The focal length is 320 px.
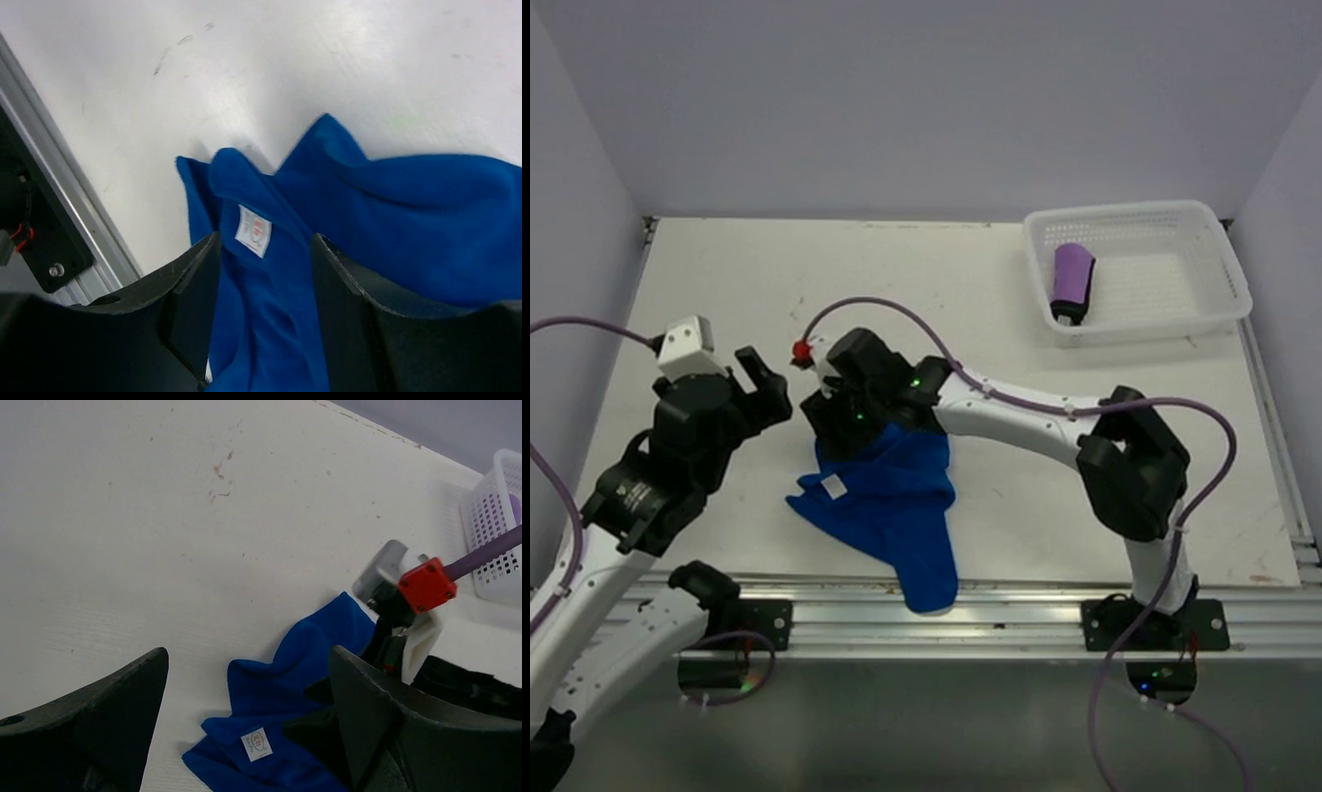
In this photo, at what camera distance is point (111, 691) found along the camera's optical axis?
0.09 m

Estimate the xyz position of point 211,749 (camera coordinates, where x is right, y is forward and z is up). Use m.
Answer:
(-0.057, 0.330, -0.157)

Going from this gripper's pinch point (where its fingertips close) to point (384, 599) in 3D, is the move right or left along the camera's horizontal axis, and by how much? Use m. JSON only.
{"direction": "right", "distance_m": 0.063}

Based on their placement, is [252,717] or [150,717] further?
[252,717]

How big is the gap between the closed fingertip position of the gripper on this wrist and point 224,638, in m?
0.23

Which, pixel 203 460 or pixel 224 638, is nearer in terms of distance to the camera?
pixel 224 638

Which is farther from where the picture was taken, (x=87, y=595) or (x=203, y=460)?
(x=203, y=460)

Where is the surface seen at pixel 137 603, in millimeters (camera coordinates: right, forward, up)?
(-145, 356, -5)

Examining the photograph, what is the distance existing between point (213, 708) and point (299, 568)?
0.21 metres

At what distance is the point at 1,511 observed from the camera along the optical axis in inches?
13.23

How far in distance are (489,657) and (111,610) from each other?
566 mm

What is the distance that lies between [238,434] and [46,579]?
12.85 inches

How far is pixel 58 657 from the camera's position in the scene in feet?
1.04

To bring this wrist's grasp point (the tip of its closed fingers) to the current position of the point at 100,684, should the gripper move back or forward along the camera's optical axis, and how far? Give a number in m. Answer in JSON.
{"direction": "back", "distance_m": 0.051}

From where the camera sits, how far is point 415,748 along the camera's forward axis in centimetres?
6.7

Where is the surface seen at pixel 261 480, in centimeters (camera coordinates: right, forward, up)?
(-0.6, 46.1, 17.1)

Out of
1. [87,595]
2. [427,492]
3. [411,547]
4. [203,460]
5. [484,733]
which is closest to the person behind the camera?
[484,733]

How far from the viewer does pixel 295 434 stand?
0.51m

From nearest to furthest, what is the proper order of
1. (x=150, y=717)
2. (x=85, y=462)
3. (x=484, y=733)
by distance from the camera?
(x=484, y=733)
(x=150, y=717)
(x=85, y=462)

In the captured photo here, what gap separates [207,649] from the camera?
0.37 meters

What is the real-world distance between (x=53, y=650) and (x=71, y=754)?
0.30m

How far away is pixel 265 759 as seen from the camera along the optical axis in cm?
33.6

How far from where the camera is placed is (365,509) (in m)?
0.51

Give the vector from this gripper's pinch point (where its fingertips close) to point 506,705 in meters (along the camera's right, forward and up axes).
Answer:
(0.134, 0.017, -0.032)

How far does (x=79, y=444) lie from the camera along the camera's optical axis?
15.21 inches

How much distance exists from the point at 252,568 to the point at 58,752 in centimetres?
35.7

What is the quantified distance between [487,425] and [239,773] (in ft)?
2.35
